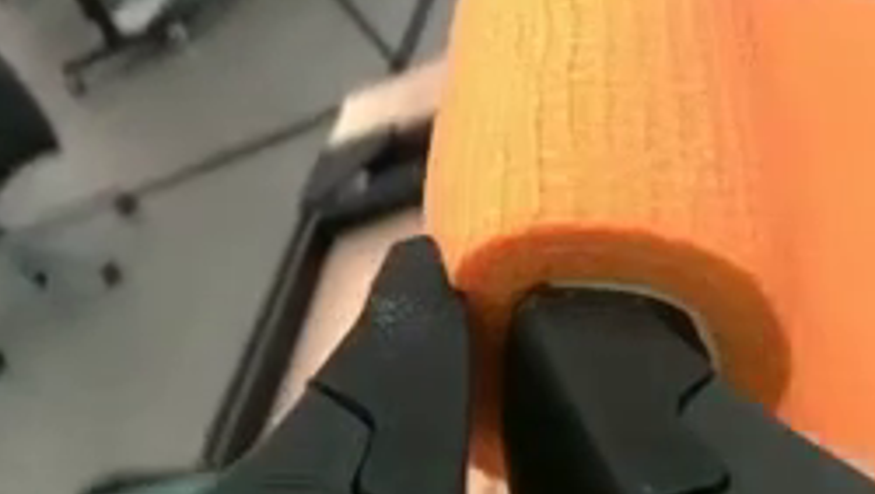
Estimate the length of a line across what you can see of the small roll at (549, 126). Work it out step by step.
Real size ≈ 3.0 cm
Edge pixels: (435, 141), (751, 101)
Size in the image = √((751 - 435)² + (141 - 101)²) = 319 px
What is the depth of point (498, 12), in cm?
11.9
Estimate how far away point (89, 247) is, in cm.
326.5
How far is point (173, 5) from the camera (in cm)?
444.9
